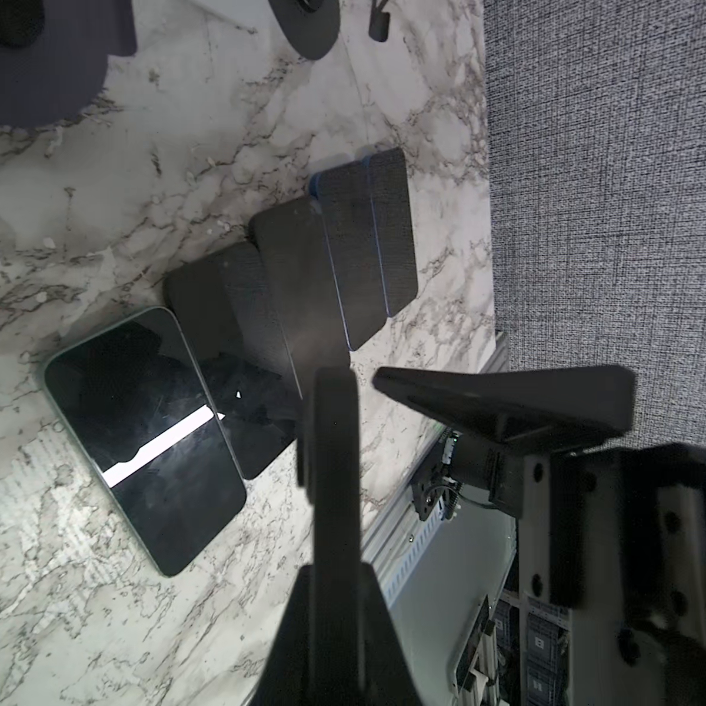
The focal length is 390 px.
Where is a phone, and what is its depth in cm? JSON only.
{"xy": [126, 388], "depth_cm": 20.9}
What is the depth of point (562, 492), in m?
0.153
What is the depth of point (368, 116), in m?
0.360
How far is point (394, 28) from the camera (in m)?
0.378
